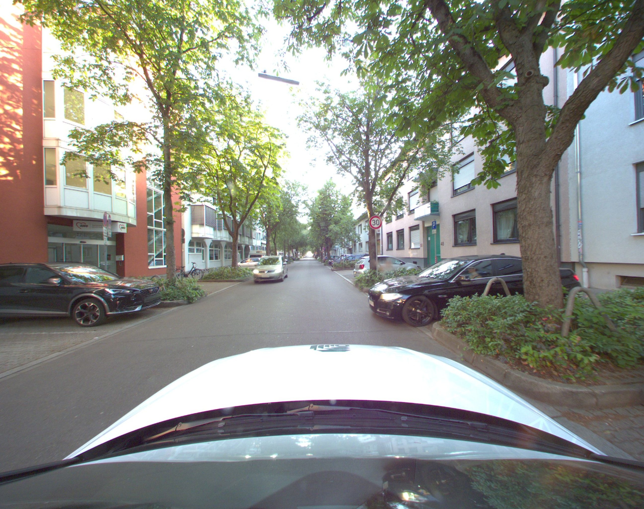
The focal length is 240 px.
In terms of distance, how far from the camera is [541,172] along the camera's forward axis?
10.2 feet

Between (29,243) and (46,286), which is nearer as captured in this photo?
(46,286)

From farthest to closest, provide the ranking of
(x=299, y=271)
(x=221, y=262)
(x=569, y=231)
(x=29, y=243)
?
(x=221, y=262) → (x=299, y=271) → (x=29, y=243) → (x=569, y=231)

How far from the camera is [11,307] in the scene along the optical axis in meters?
5.78

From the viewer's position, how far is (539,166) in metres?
3.10

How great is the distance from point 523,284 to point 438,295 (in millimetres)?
1910

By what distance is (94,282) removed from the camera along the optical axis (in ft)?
20.3

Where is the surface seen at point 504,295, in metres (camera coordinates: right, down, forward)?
(2.81, 0.66, 3.81)

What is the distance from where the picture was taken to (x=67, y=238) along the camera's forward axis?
455 inches

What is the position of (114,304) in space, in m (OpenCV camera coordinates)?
(-5.21, 1.23, 5.91)

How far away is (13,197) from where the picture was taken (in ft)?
29.9

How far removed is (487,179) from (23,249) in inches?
630

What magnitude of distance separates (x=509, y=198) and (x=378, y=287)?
29.6 ft

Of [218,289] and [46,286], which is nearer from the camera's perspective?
[46,286]

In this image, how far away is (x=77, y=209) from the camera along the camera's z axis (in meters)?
10.7

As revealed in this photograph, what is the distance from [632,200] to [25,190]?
2053 cm

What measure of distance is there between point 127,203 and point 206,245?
12919mm

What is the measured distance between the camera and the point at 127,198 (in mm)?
12946

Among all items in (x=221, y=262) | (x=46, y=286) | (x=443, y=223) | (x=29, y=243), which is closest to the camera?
(x=46, y=286)

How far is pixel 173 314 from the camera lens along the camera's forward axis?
22.3 feet

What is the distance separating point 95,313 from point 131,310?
700mm

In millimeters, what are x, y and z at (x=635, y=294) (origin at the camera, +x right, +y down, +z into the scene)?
(5381, 707, 4199)

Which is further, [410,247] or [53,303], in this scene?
[410,247]
